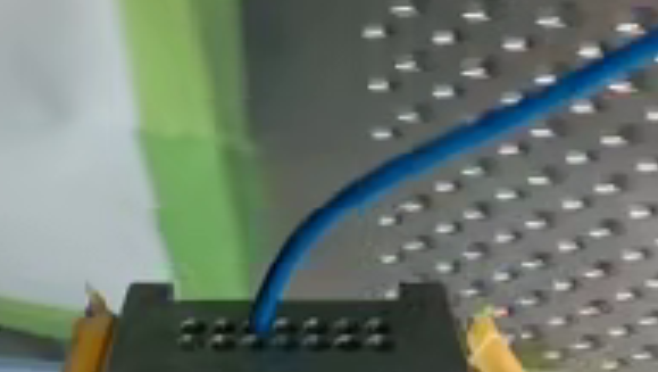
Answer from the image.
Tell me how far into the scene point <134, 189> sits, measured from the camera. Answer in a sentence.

The camera is separated from point <134, 189> by 39.0 cm.

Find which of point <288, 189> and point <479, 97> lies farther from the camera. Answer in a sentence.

Between point <288, 189> and point <479, 97>, the greater distance from the camera belongs to point <288, 189>.

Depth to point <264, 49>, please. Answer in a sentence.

The camera's distance to point <264, 49> comes out to 32.4 cm.

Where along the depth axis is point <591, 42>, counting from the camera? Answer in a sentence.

The distance from the camera to point <591, 42> is 29.6 cm.

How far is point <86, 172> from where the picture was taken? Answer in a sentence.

From where the picture was taken, point <86, 172> is about 39.1 cm away.

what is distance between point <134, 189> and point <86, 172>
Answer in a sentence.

The distance of point <134, 189> from point <86, 172> is about 2.0 cm.

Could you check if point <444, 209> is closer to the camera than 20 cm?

No

